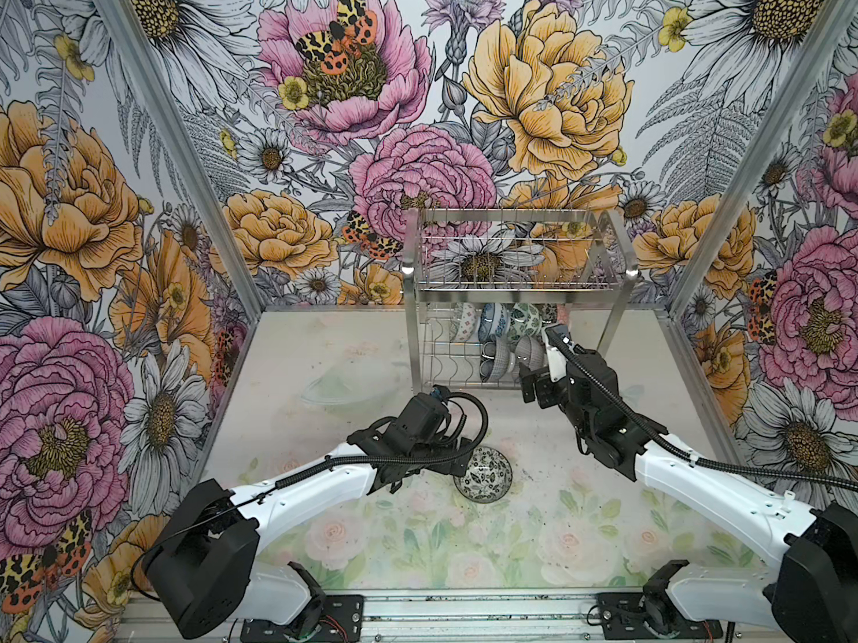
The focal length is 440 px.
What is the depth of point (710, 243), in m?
1.096
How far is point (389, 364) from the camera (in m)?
1.100
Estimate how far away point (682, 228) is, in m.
1.088
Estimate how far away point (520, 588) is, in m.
0.790
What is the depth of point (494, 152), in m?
0.939
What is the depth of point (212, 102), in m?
0.849
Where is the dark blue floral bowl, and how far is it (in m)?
(487, 348), 1.061 m
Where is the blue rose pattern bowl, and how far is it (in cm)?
(487, 314), 114.0 cm
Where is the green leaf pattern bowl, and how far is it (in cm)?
(527, 320), 104.5 cm
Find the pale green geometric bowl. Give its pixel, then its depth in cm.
(464, 311), 103.9 cm
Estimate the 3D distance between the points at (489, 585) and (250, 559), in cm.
49.8
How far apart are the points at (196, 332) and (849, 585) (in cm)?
112.6
